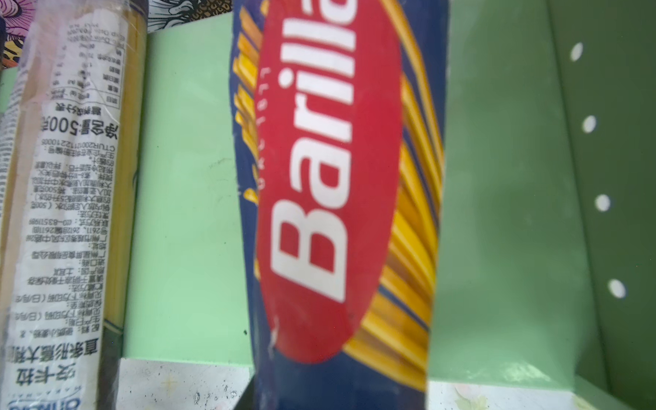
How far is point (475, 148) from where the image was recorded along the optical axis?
4.67 inches

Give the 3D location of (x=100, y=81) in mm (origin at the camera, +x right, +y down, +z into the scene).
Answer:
(-127, -64, 142)

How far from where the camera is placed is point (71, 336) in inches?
4.69

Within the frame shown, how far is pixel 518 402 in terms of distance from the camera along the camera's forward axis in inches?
12.68

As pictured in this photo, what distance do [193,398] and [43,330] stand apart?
1.317 feet

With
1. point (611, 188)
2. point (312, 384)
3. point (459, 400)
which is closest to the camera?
point (312, 384)

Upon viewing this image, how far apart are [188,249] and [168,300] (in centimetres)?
2.9

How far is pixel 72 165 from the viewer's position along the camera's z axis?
13.4cm

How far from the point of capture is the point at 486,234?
0.365ft

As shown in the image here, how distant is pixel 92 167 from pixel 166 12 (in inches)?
11.62

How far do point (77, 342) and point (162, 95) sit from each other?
0.138 m

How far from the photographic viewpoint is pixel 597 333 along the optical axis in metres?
0.096

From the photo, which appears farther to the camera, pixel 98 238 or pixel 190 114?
pixel 190 114

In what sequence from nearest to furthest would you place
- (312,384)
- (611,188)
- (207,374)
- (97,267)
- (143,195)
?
(312,384)
(611,188)
(97,267)
(143,195)
(207,374)

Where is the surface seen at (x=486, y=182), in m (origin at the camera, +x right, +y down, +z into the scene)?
(0.073, -0.010, 0.115)

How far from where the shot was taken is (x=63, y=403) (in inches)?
4.51

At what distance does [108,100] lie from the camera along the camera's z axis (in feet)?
0.467

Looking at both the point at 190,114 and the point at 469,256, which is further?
the point at 190,114

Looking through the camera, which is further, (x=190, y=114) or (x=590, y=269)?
(x=190, y=114)

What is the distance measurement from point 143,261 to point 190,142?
0.072m

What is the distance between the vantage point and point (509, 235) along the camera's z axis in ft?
0.358

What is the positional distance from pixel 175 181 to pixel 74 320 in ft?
0.265

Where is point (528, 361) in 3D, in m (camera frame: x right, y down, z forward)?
(0.083, 0.061, 0.099)
